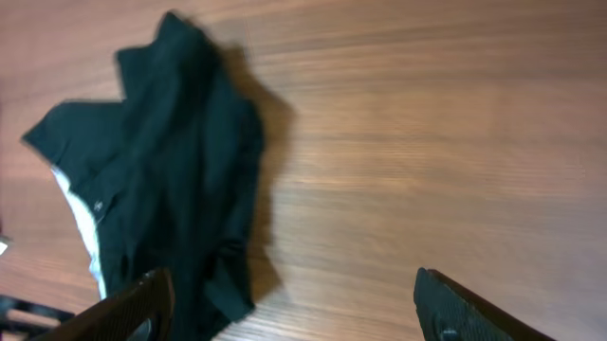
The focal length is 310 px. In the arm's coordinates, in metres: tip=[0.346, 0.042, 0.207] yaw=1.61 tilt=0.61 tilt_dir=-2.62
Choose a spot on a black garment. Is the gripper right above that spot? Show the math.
Black garment: at (155, 152)
Where the gripper would land: (370, 228)
Offset right in the image ≈ -0.200 m
Offset up in the image ≈ 0.073 m
Image right, in the arm's axes = (cos(yaw), sin(yaw)) = (cos(1.61), sin(1.61)) = (-0.039, 0.999)
Image up, in the arm's axes = (-sin(yaw), cos(yaw)) = (-0.999, -0.039)
Move = offset right * image right + offset up * image up = -0.200 * (-0.039, 0.999) + 0.073 * (-0.999, -0.039) = (-0.065, -0.203) m
Goal = tip + move = (0.346, 0.042) + (-0.065, -0.203) = (0.281, -0.161) m
Length of the move = sqrt((-0.065)^2 + (-0.203)^2) = 0.213 m
Lined up (within 0.02 m)? 0.213 >= 0.02, so no
